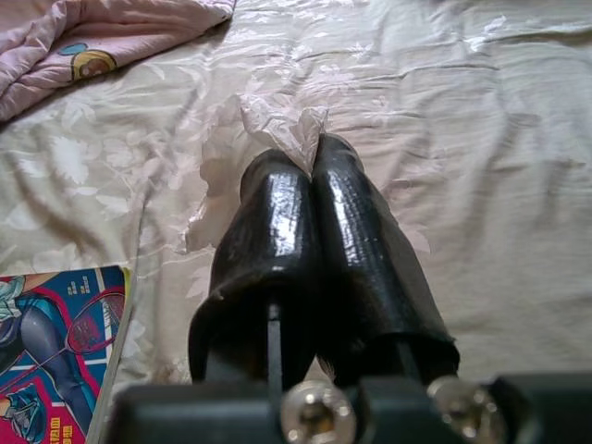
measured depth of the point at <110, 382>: 25.0 cm
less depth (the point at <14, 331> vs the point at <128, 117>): The point at <14, 331>
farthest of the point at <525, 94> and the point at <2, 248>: The point at <525, 94>
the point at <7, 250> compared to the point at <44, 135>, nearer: The point at <7, 250>
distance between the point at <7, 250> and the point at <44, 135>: 18.4 cm
